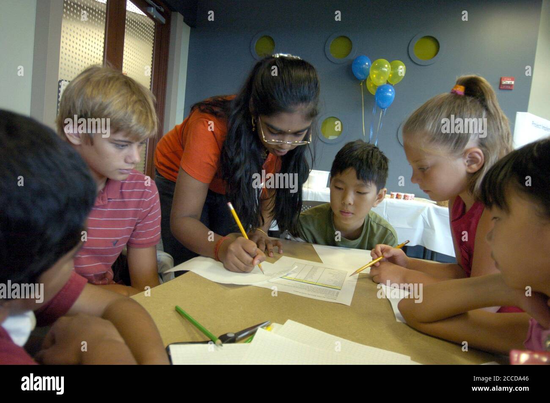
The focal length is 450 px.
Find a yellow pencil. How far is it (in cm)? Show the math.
Location: (240, 226)
Opposite edges: (228, 202), (263, 273)
Apparent size = sqrt((263 - 228)^2 + (273 - 202)^2) = 79 px
Real size: about 18.4 cm
Distance = focal length * real size / apparent size = 450 * 18.4 / 79 = 104.8 cm
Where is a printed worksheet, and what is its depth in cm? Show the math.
Location: (315, 282)
Opposite edges: (254, 284), (355, 286)
Apparent size = sqrt((355 - 254)^2 + (286 - 284)^2) = 101 px
Real size: about 22.0 cm
Distance = focal length * real size / apparent size = 450 * 22.0 / 101 = 98.0 cm
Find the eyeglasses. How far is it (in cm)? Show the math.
Location: (282, 141)
Opposite edges: (259, 132), (311, 142)
Apparent size = sqrt((311 - 259)^2 + (142 - 132)^2) = 53 px
Real size: about 14.3 cm
Distance = focal length * real size / apparent size = 450 * 14.3 / 53 = 121.4 cm
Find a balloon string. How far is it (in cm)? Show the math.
Location: (362, 108)
Opposite edges: (361, 81), (363, 141)
Apparent size = sqrt((363 - 361)^2 + (141 - 81)^2) = 60 px
Real size: about 49.0 cm
Distance = focal length * real size / apparent size = 450 * 49.0 / 60 = 367.5 cm
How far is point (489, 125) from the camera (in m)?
1.085
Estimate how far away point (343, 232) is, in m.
1.577
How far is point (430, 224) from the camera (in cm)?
255.4
